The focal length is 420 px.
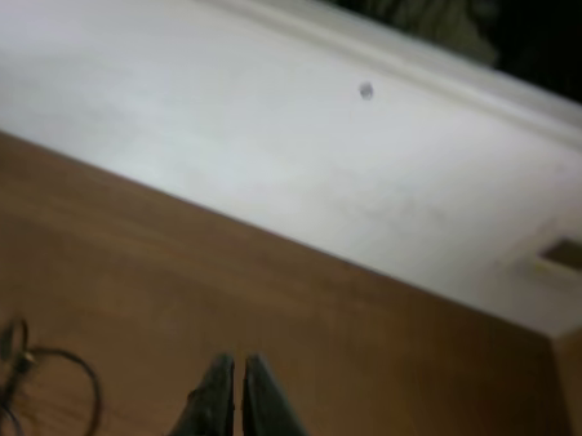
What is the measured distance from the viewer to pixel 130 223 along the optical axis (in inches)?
27.43

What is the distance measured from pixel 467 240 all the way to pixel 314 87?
370 millimetres

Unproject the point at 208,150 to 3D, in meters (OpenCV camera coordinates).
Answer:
(-0.135, -0.110, 0.669)

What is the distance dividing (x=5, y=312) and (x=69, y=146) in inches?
12.43

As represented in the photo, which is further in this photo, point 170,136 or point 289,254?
point 289,254

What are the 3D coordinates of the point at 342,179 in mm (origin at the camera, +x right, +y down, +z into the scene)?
(79, -60, 671)

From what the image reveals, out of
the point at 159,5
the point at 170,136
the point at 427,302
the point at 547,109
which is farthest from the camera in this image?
the point at 427,302

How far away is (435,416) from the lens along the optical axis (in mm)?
689

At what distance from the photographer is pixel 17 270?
581 mm

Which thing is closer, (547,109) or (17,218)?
(547,109)

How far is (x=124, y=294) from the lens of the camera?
0.620 m

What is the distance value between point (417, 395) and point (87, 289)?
0.548 meters

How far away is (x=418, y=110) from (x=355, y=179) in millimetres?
147

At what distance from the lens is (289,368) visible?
2.120 feet

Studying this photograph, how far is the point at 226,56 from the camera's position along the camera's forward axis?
1.786 feet

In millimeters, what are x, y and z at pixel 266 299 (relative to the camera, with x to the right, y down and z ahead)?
(-43, 137, 703)

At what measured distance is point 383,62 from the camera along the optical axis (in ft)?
1.723

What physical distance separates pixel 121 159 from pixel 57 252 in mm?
198

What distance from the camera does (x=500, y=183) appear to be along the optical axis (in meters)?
0.627

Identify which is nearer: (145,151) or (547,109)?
(547,109)

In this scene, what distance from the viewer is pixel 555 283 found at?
2.503 ft

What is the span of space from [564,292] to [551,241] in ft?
0.466

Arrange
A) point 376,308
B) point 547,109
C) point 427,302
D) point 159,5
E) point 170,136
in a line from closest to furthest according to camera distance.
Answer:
point 159,5 → point 547,109 → point 170,136 → point 376,308 → point 427,302
